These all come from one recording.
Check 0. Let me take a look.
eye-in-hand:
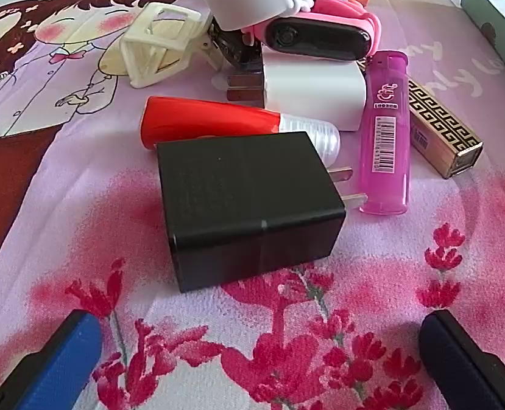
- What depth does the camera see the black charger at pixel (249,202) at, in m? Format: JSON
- {"value_m": 0.103}
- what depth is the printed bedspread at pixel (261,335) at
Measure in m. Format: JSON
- {"value_m": 0.103}
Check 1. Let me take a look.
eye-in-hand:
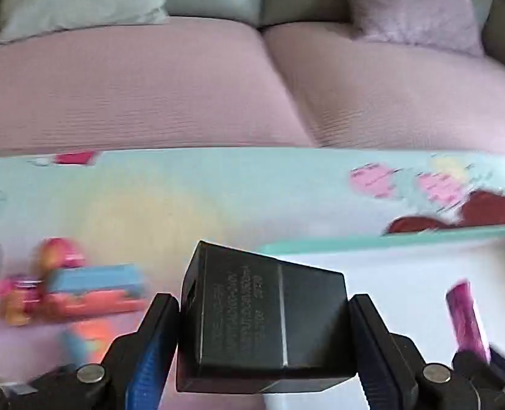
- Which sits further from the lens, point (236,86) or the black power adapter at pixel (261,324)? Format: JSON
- {"value": "point (236,86)"}
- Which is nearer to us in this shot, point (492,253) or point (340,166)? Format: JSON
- {"value": "point (492,253)"}
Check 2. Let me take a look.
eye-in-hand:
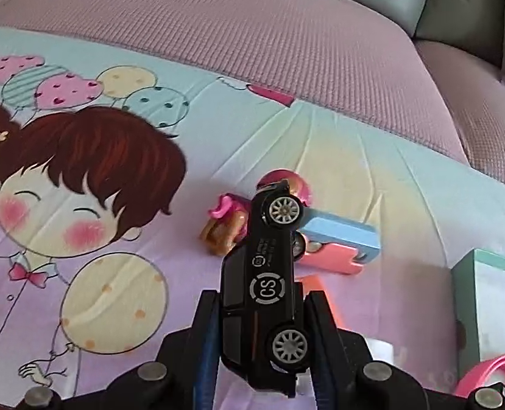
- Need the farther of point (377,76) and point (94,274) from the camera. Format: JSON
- {"value": "point (377,76)"}
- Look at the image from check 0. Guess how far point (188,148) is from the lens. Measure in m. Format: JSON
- {"value_m": 0.114}
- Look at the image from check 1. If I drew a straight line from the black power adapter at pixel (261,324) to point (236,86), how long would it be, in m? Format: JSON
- {"value_m": 0.495}
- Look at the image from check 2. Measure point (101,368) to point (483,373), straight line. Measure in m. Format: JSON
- {"value_m": 0.192}
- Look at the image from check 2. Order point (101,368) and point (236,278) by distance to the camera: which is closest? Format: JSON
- {"value": "point (236,278)"}
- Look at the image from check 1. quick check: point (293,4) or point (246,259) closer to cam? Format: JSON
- {"value": "point (246,259)"}
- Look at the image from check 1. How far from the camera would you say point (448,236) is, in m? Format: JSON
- {"value_m": 0.308}
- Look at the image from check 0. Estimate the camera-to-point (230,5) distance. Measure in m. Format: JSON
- {"value_m": 0.134}
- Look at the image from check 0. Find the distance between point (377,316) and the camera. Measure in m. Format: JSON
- {"value_m": 0.105}
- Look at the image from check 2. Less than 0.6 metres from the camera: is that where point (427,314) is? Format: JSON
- {"value": true}
